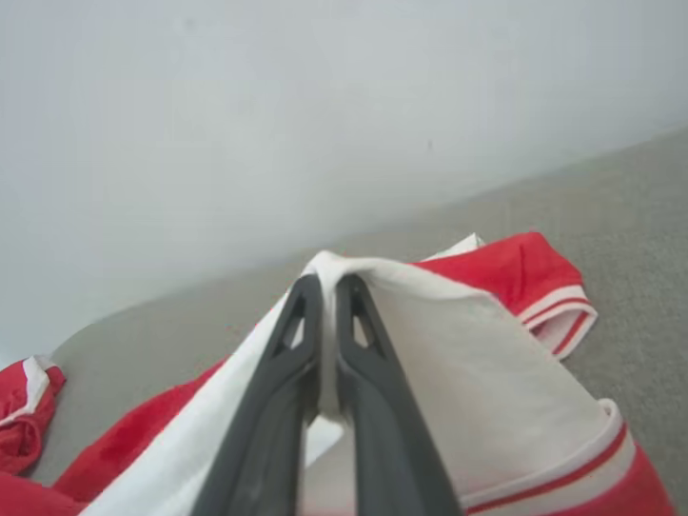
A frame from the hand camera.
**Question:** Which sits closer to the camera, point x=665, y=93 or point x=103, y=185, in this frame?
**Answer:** That's point x=665, y=93.

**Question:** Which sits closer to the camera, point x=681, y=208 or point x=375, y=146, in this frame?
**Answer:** That's point x=681, y=208.

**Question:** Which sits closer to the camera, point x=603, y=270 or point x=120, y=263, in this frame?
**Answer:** That's point x=603, y=270.

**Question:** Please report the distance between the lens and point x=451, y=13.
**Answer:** 42.2 cm from the camera.

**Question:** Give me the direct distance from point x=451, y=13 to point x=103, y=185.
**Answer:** Approximately 51.8 cm.

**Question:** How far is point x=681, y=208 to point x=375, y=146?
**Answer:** Roughly 32.1 cm.

